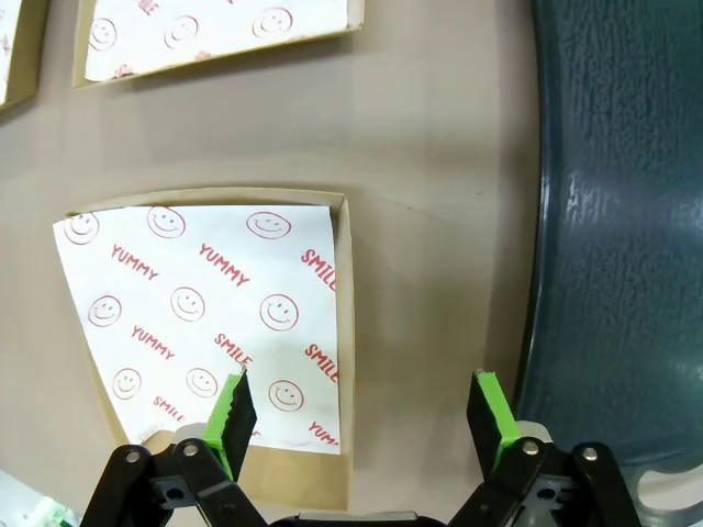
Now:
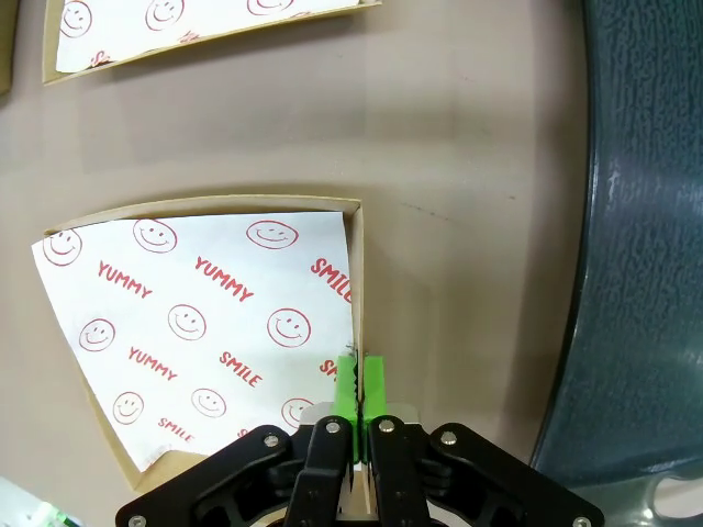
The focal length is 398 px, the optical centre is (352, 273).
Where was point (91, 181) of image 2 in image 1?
[110, 180]
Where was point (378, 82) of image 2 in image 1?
[362, 96]
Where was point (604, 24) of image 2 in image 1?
[563, 39]
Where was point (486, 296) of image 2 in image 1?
[459, 284]
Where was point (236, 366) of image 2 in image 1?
[230, 347]
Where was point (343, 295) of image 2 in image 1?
[328, 284]
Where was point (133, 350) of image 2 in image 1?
[136, 329]
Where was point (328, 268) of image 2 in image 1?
[317, 258]
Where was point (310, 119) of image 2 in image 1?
[304, 127]
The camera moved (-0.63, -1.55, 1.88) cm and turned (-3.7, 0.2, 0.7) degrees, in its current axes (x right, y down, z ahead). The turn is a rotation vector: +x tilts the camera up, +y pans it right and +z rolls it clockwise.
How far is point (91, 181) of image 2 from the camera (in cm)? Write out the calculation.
Same point in image 1: (110, 180)
Lens distortion: too large to triangulate
Estimated depth ≈ 15.1 cm
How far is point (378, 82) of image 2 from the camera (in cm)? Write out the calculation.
Same point in image 1: (362, 96)
Lens distortion: too large to triangulate
Estimated depth ≈ 12.9 cm
